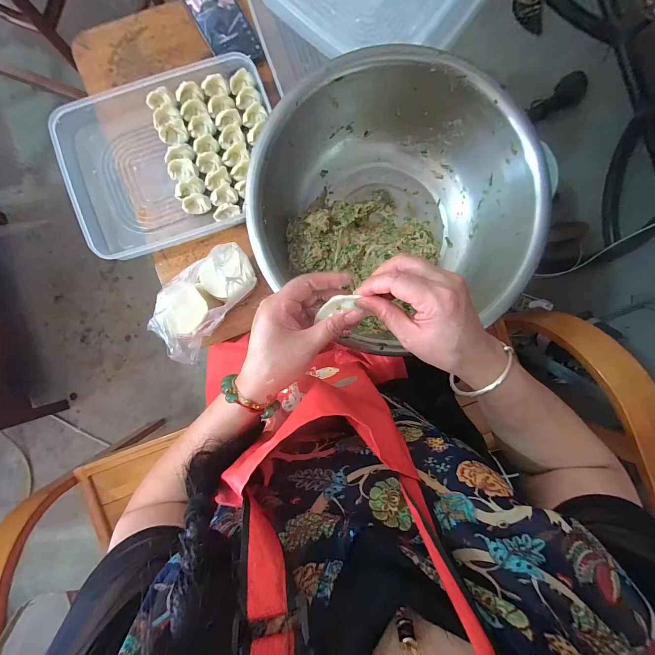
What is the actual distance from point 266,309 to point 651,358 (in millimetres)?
1475

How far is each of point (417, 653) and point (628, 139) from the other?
173.2cm

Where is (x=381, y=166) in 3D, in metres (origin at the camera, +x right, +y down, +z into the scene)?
(0.093, -0.277, 0.500)

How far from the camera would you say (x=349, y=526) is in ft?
0.63

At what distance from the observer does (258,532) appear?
0.17 meters

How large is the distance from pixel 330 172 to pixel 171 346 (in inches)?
14.72

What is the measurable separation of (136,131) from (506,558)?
71.3 centimetres

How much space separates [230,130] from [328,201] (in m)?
0.20

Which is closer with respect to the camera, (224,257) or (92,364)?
(224,257)

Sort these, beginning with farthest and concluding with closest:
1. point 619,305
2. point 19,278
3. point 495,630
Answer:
point 619,305 → point 19,278 → point 495,630

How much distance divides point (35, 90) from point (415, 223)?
156.4 cm

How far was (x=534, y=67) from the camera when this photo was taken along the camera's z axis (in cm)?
121.3

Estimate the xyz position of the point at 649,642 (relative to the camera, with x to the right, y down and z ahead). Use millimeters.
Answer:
(166, 162, 149)

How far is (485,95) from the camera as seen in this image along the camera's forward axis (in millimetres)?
378

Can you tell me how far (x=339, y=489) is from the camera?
227 millimetres

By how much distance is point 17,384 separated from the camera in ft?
2.88

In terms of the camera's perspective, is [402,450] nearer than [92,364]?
Yes

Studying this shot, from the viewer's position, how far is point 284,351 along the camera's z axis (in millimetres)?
248

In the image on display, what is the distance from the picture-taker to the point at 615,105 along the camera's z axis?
43.21 inches

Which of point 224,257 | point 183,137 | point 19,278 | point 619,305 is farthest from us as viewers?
point 619,305

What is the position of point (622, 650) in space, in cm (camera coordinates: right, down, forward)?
(14.2, 15.5, 13.9)

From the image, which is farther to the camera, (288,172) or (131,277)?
(131,277)

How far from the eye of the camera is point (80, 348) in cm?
100.5
